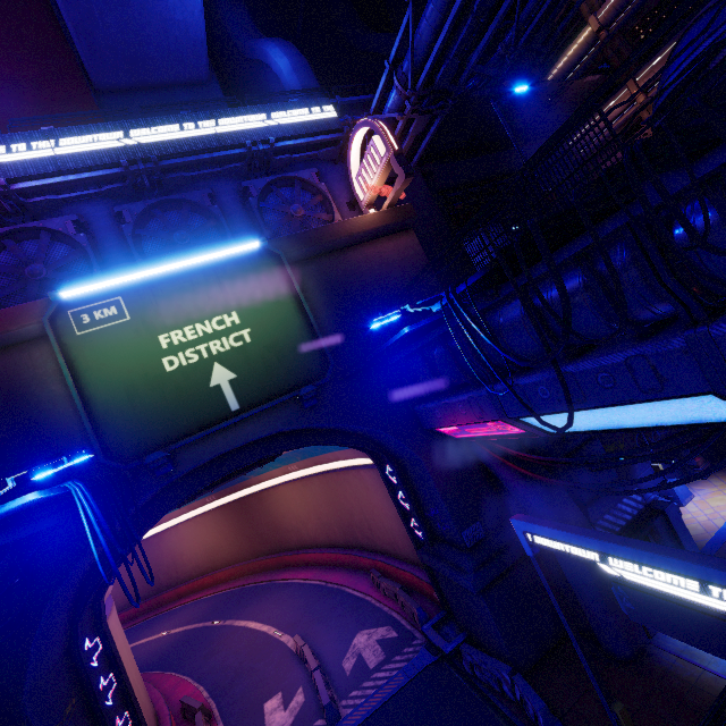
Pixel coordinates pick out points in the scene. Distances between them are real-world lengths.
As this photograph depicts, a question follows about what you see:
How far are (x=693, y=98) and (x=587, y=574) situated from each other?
13999 mm

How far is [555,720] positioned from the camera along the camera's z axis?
35.8 feet

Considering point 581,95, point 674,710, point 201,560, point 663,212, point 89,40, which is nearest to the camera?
point 663,212

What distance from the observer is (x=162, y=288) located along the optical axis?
12211 mm

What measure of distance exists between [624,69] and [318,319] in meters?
11.0

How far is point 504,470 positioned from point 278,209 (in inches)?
600

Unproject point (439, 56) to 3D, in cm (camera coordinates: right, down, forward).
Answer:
(286, -1147, 1357)

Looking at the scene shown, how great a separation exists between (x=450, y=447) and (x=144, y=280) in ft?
42.0

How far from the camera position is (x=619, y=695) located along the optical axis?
36.4 feet

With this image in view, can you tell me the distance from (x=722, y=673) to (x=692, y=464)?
38.5 ft

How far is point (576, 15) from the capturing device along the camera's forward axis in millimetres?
24547

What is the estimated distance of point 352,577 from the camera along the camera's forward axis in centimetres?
2670

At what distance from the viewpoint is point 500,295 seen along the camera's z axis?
8.26 m

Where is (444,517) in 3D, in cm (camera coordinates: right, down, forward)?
(327, 624, 1462)

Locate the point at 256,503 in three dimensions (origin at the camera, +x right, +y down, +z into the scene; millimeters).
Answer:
(-10637, 14051, 36406)

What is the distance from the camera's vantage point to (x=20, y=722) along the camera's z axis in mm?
9336

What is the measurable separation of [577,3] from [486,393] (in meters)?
19.9

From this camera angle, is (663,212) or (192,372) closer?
(663,212)

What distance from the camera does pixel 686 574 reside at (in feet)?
18.3

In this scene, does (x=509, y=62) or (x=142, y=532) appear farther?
(x=509, y=62)

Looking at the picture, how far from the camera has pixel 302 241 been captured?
14508 mm

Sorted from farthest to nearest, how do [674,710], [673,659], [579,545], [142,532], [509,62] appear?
1. [509,62]
2. [673,659]
3. [674,710]
4. [142,532]
5. [579,545]
